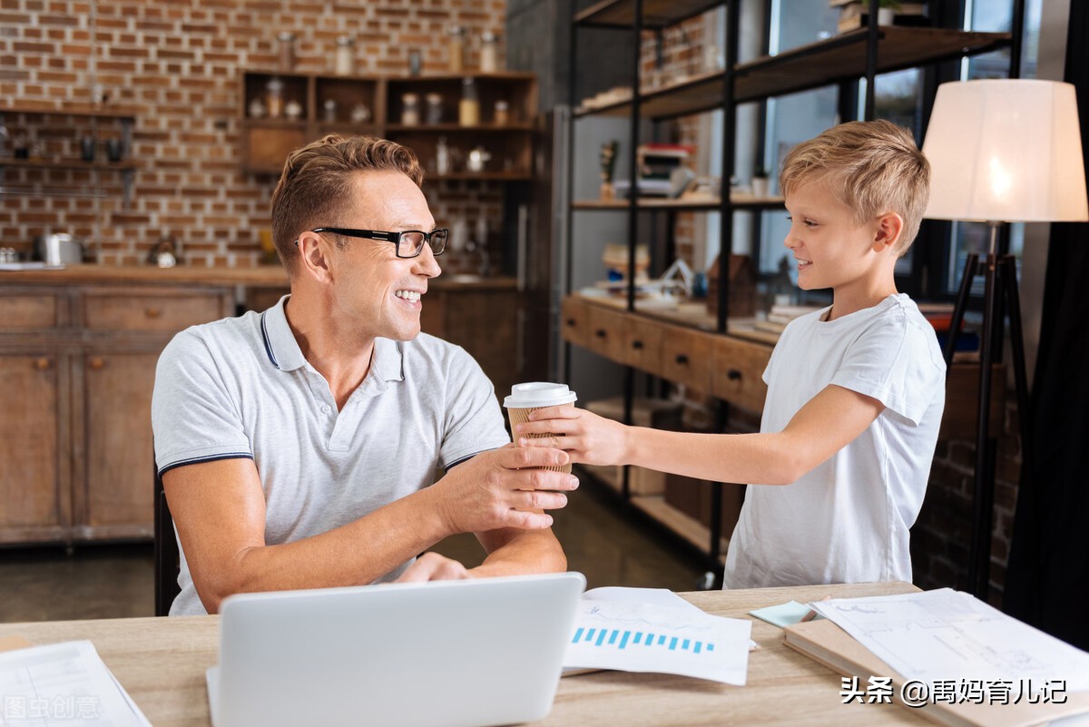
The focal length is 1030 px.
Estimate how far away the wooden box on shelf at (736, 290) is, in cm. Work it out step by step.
Endpoints: (733, 253), (733, 317)
Actual span ≈ 22.9 cm
Apparent span = 317 - 253 = 64 px
Depth = focal length · actual span / apparent span = 1030 · 22.9 / 64 = 368.5 cm
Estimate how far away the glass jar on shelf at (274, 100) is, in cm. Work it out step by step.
Endpoints: (274, 76), (274, 118)
Actual span ≈ 24.7 cm
Apparent span = 118 - 76 = 42 px
Depth = focal length · actual span / apparent span = 1030 · 24.7 / 42 = 605.7 cm
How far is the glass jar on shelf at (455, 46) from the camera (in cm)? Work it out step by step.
Endpoints: (456, 25), (456, 72)
Actual span ≈ 29.4 cm
Apparent span = 72 - 25 = 47 px
Depth = focal length · actual span / apparent span = 1030 · 29.4 / 47 = 644.3 cm
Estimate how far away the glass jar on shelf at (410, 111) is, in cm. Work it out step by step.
Endpoints: (410, 92), (410, 126)
Actual span ≈ 20.4 cm
Apparent span = 126 - 92 = 34 px
Depth = focal length · actual span / apparent span = 1030 · 20.4 / 34 = 618.0 cm
